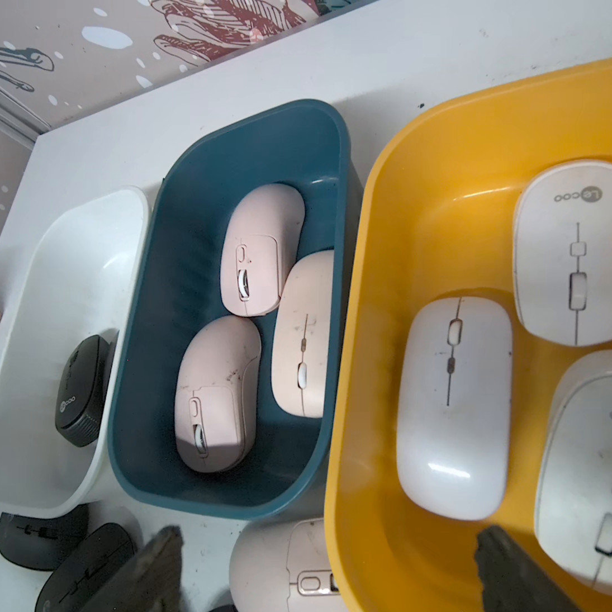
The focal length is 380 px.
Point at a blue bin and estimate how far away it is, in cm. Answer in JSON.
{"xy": [286, 145], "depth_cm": 27.9}
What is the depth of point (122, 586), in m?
0.073
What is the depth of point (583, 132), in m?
0.195
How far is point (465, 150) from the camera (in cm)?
21.8
